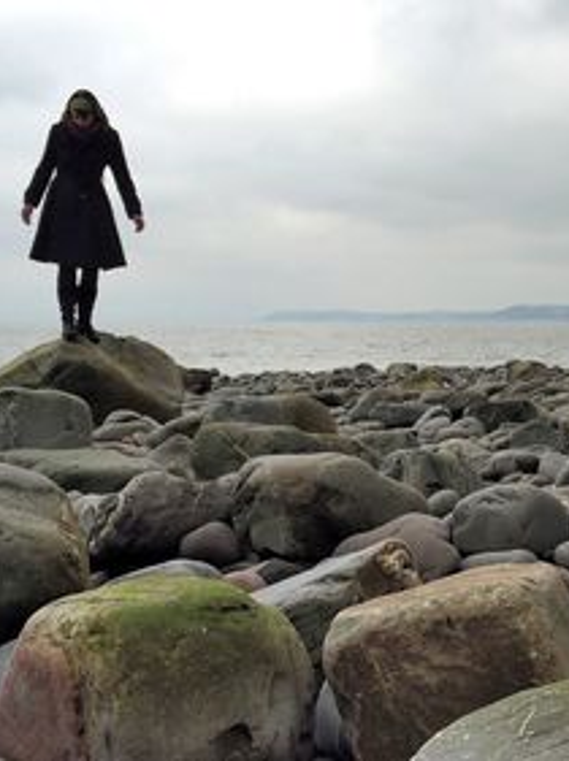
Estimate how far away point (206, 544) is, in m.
4.676
